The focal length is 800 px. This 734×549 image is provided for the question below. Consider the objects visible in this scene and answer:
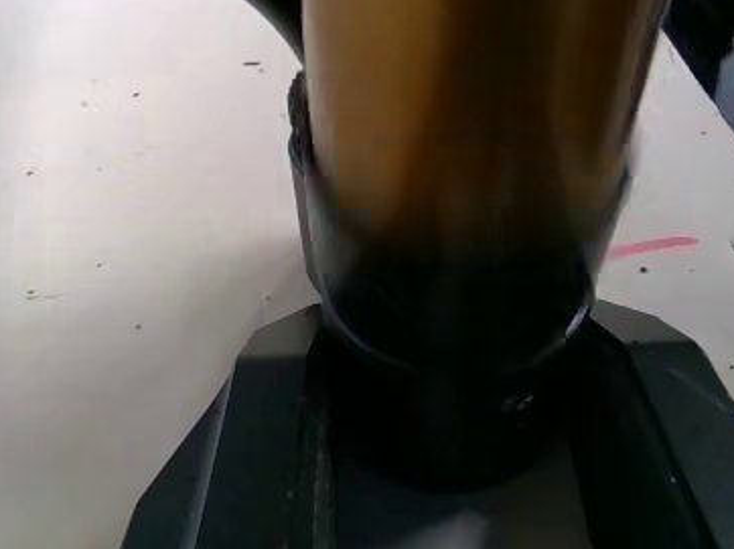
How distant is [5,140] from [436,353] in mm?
92

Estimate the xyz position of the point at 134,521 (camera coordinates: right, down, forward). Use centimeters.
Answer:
(-1.8, 2.0, 6.4)

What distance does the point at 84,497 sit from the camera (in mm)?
89

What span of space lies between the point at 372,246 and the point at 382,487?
3.5 centimetres

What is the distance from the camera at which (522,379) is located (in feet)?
0.246

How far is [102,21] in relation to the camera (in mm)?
148

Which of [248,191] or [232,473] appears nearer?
[232,473]

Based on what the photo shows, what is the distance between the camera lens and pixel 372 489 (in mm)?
89

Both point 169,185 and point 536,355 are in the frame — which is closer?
point 536,355

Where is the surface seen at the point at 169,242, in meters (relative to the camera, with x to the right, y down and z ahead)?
(-0.028, -0.004, 0.113)

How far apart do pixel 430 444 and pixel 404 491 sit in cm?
1.0

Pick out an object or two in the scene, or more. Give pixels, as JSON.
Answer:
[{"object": "gold barrel", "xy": [483, 1]}]

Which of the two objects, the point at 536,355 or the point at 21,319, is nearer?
the point at 536,355

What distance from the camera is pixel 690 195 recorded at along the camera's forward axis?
0.115 meters

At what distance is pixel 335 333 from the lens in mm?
80

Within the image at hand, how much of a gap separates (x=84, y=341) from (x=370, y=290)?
50 mm

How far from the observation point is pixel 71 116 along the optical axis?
0.132 m

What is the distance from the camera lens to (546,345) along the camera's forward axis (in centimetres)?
7.3
